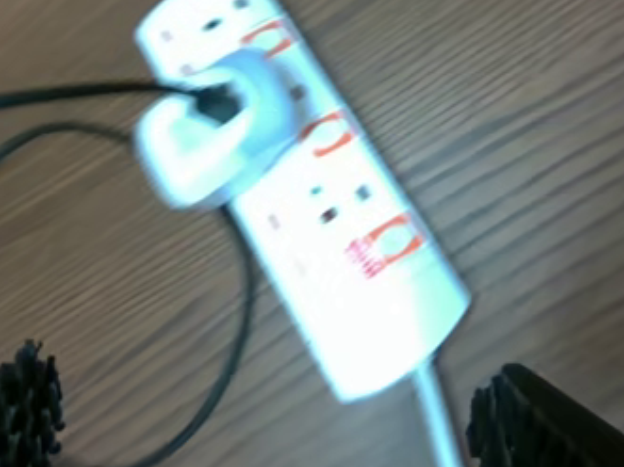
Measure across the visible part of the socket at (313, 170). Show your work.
Real size ~ 6.9 cm
Endpoints: (237, 214), (367, 139)
Size in pixels = sqrt((367 - 237)**2 + (214 - 139)**2) = 150 px
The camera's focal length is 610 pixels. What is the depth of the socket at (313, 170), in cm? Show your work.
Distance from the camera = focal length * real size / size in pixels = 610 * 6.9 / 150 = 28.1 cm
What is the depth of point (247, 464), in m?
0.29
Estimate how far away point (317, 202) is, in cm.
27.0
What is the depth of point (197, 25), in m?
0.30
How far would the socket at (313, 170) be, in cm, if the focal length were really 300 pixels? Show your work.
Distance from the camera = focal length * real size / size in pixels = 300 * 6.9 / 150 = 13.8 cm
